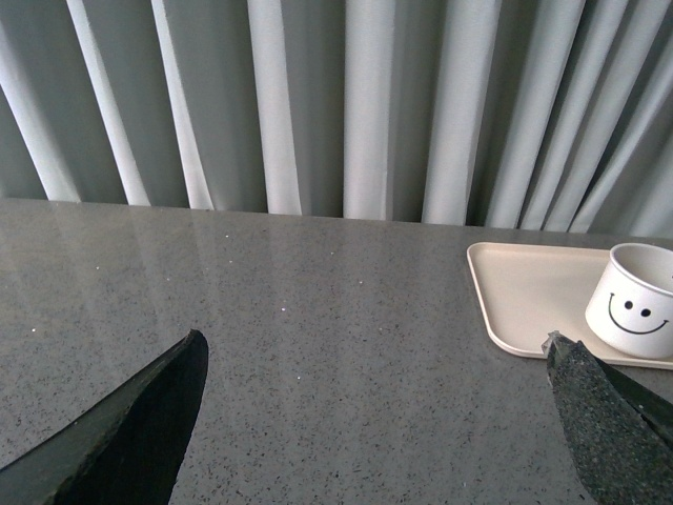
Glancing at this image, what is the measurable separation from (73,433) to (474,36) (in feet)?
1.936

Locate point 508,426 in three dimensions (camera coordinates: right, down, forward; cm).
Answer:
(14.6, 14.2, 35.4)

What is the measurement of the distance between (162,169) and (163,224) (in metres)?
0.099

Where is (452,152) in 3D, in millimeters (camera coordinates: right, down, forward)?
(172, -157, 615)

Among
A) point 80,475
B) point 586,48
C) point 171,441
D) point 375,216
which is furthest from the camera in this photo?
point 375,216

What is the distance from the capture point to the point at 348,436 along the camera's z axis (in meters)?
0.345

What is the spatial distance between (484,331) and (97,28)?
0.626 metres

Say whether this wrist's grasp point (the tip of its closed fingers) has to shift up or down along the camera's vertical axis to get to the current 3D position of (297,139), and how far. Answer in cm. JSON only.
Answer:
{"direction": "up", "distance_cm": 19.8}

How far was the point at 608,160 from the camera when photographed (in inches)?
23.81

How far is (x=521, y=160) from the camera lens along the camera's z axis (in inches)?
23.94

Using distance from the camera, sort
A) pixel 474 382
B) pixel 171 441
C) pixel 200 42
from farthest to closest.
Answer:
pixel 200 42 > pixel 474 382 > pixel 171 441

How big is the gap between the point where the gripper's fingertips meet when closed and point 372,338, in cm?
35.3

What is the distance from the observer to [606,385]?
0.078 m

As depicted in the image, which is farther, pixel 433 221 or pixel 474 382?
pixel 433 221

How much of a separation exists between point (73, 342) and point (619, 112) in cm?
71.7

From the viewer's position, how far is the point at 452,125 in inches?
23.39

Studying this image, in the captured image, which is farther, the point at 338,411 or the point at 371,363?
the point at 371,363

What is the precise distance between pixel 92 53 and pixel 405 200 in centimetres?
50.2

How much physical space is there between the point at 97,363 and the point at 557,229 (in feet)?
2.183

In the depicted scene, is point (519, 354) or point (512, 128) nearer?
point (519, 354)

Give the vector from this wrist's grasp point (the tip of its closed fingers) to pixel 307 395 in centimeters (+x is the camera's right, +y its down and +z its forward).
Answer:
(-3.4, 10.2, 27.9)

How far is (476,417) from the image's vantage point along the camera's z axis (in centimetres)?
36.1

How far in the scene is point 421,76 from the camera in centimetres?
58.6

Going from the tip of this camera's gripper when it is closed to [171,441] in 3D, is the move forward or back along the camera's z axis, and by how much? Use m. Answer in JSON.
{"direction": "back", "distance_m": 0.019}

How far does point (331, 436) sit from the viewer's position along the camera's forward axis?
1.131 feet

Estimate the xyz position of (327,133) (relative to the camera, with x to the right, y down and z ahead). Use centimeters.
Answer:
(-1.3, -19.5, 65.1)

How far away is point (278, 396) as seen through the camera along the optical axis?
1.242 ft
